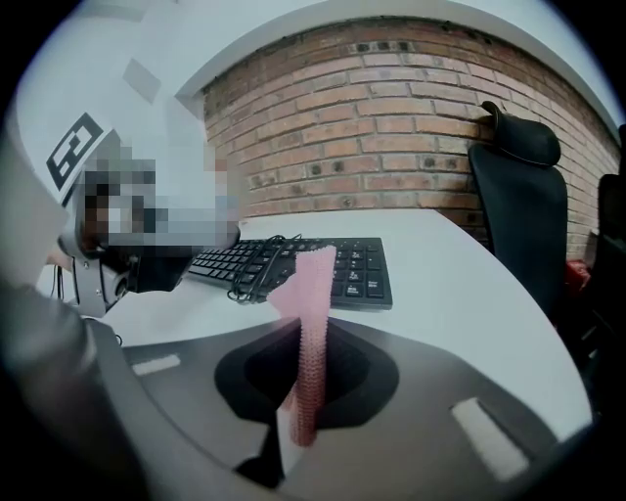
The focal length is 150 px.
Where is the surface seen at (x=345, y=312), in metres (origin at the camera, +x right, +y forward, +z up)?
(0.031, 0.136, -0.066)

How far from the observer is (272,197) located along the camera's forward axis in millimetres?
570

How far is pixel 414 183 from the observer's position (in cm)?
39.4

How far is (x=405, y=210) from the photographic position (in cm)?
41.8

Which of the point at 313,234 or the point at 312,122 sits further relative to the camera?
the point at 312,122

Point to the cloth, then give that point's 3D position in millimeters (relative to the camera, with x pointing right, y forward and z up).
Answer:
(314, 278), at (0, 94, -21)

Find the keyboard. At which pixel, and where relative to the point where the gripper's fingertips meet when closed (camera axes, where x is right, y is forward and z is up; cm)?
(362,270), offset (5.9, 4.8, 2.6)

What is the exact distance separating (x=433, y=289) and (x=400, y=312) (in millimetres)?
56

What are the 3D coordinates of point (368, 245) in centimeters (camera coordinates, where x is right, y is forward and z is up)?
(7.5, 19.8, 0.1)

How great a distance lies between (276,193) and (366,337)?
58.2 cm

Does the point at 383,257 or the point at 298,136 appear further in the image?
the point at 298,136

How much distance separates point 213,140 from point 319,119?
51.5 cm

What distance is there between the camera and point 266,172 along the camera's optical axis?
1.738ft

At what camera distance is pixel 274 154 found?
1.602 feet

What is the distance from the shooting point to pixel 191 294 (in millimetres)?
192

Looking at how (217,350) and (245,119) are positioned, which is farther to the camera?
(245,119)

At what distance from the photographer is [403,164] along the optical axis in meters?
0.381

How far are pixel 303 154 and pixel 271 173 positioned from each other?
5.90 inches

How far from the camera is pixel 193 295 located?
0.190 m
